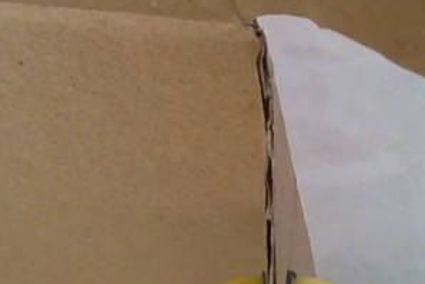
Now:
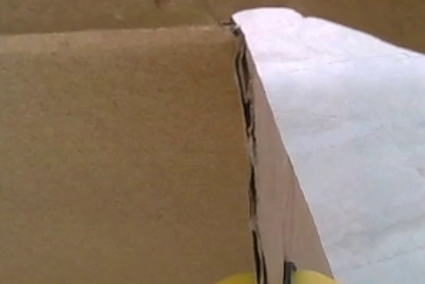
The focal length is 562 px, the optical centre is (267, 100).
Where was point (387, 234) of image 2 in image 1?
out of view
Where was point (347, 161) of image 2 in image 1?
[376, 205]
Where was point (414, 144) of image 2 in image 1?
out of view
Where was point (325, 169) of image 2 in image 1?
[351, 211]
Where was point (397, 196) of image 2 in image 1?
out of view
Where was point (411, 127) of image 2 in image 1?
out of view
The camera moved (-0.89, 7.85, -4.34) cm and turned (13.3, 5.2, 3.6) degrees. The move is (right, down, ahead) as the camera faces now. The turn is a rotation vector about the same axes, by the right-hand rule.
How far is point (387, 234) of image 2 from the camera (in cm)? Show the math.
Same point in image 1: out of view, so can't triangulate
Depth ~ 26.9 cm
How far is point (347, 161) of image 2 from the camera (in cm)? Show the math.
Same point in image 1: (376, 205)
Lens distortion: small
Without the rotation = (376, 205) rotated by (-13.3, -5.2, -3.6) degrees = (341, 340)
Shift in y = 340 - 161 = 179 px
Pixels from centre = 340 - 100 = 240 px
Depth = (focal length * move down - pixels from centre * move ahead) / shift = (562 * 7.85 - 240 * (-4.34)) / 179 = (4411.7 - (-1041.6)) / 179 = 5453.3 / 179 = 30.5 cm
